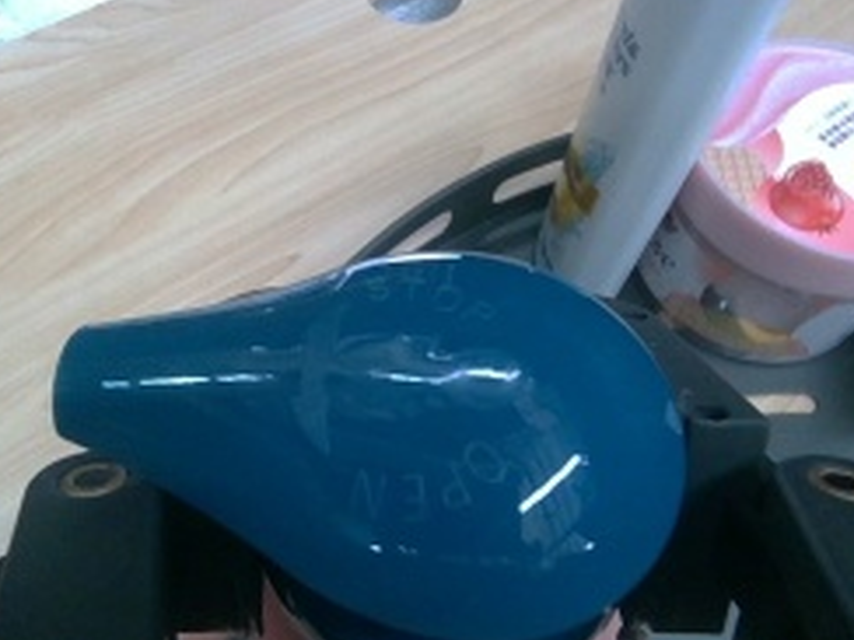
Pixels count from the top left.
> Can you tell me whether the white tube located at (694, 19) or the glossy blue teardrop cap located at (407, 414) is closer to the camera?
The glossy blue teardrop cap
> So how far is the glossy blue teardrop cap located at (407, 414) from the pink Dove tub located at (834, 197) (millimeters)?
About 225 mm
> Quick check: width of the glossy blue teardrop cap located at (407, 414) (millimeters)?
About 48 mm
